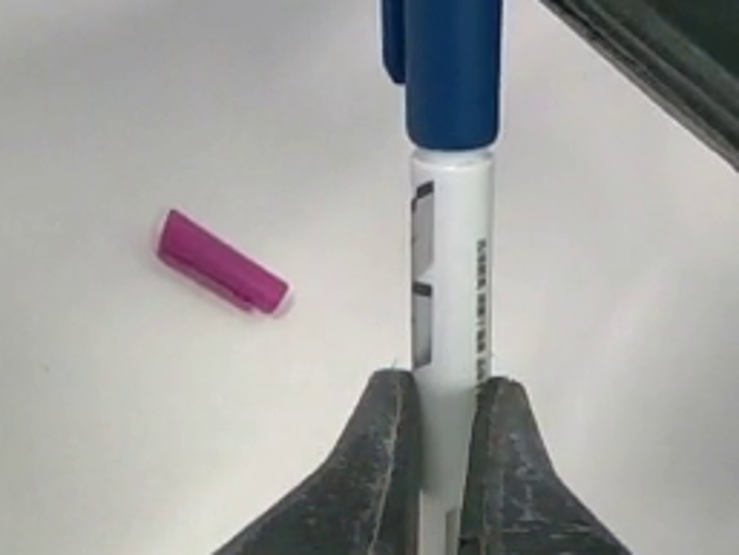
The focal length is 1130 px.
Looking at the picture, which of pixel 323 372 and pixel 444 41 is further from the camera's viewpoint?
pixel 323 372

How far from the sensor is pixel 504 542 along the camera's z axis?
0.091 metres

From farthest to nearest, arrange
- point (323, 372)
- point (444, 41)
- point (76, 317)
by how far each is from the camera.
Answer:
point (323, 372), point (76, 317), point (444, 41)

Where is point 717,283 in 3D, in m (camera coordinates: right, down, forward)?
(0.146, 0.002, 0.458)

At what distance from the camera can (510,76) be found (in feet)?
1.509

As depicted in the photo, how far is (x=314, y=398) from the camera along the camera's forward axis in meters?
0.342

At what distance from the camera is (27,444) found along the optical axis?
0.298 m

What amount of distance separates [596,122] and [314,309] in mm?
177

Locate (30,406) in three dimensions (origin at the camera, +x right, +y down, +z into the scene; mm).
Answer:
(-87, 33, 303)

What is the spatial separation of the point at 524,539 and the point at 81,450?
0.756 ft

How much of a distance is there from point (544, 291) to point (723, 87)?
11.42 inches

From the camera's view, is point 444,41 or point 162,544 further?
point 162,544

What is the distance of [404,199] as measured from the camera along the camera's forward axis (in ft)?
1.309

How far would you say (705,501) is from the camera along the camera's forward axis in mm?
394

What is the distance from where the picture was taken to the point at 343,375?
1.153 ft

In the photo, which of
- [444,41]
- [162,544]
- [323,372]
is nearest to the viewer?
[444,41]

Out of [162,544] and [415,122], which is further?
[162,544]

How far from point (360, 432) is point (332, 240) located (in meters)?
0.257

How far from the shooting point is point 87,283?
32.8 centimetres

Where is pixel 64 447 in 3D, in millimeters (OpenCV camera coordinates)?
(-78, 44, 302)

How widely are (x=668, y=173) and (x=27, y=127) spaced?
0.265 m

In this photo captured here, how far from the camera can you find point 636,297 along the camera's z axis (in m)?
0.430

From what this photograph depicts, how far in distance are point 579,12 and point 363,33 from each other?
32.1cm
